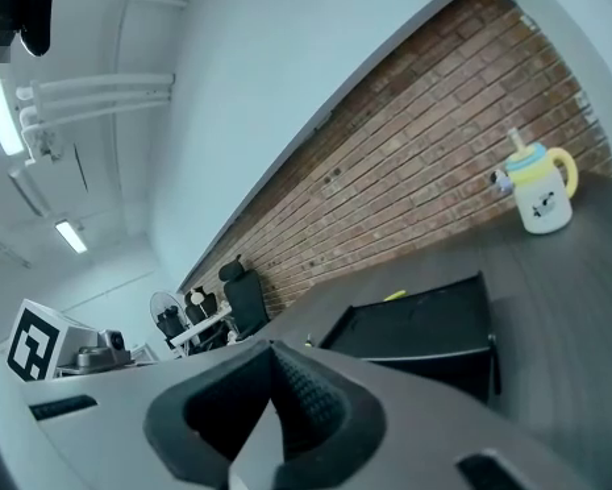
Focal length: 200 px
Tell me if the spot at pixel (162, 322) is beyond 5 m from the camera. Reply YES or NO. NO
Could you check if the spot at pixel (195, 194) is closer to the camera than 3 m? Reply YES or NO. YES
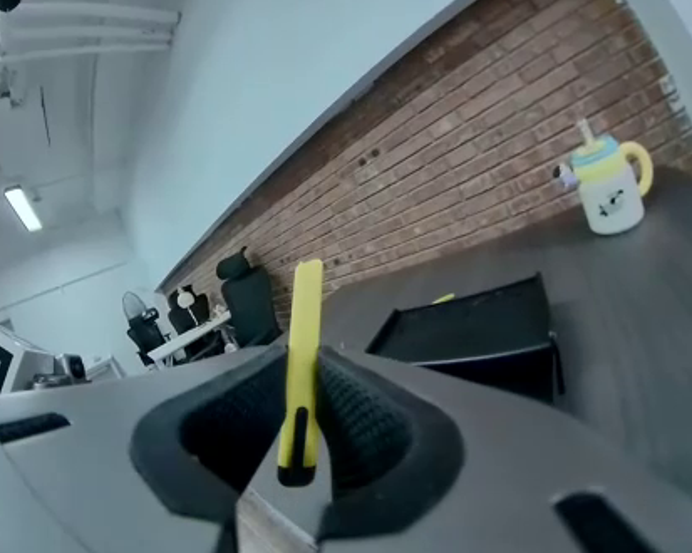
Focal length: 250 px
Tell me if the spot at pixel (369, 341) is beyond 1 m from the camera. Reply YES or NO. NO
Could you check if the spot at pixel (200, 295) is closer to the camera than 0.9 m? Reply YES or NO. NO
